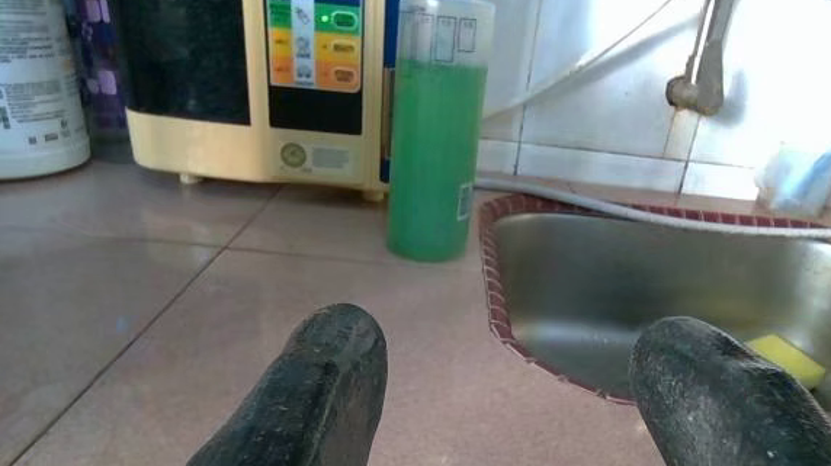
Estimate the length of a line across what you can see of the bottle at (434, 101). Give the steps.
Physical size ≈ 5.6 cm
Edges: (395, 99), (482, 105)
Size in the image = sqrt((482 - 395)^2 + (105 - 99)^2) = 87 px
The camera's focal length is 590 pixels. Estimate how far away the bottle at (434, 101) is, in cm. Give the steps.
Depth = focal length * physical size / size in the image = 590 * 5.6 / 87 = 38.0 cm
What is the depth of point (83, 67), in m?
0.50
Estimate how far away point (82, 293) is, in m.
0.33
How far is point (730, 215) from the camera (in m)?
0.61
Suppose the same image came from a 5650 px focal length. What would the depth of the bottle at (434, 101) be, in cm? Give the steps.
Depth = focal length * physical size / size in the image = 5650 * 5.6 / 87 = 363.7 cm
